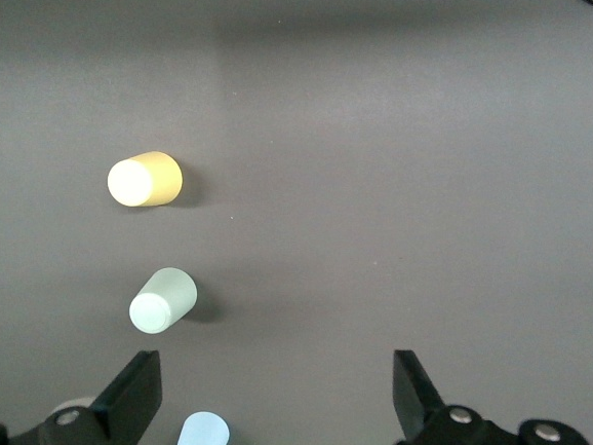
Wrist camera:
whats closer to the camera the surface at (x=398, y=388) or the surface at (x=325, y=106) The surface at (x=398, y=388) is closest.
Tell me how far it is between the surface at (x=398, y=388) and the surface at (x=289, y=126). Roughly 17.7 inches.
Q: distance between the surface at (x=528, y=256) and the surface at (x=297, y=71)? The distance is about 16.5 inches.
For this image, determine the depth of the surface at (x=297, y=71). Roughly 20.9 inches from the viewpoint.
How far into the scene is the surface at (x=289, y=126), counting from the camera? Around 21.5 inches.
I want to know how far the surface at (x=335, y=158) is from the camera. It's about 21.7 inches away.
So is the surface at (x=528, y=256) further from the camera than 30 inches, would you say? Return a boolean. false
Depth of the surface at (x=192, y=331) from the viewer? That's 23.9 inches.
